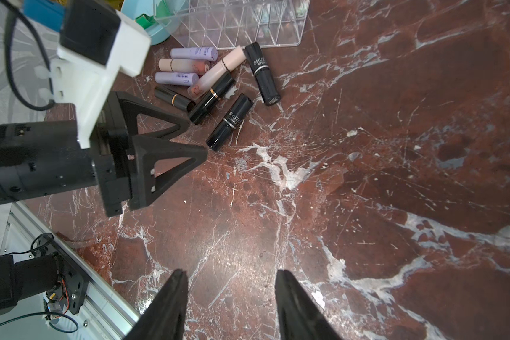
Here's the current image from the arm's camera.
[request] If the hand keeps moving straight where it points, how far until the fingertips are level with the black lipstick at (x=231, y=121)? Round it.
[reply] approx. 18 cm
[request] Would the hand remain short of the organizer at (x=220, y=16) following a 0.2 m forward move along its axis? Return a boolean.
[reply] true
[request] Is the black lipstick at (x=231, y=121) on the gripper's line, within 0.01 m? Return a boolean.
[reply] false
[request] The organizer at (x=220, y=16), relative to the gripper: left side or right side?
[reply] left
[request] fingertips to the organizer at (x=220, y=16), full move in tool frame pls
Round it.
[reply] left by 2 cm, up by 14 cm and forward by 29 cm
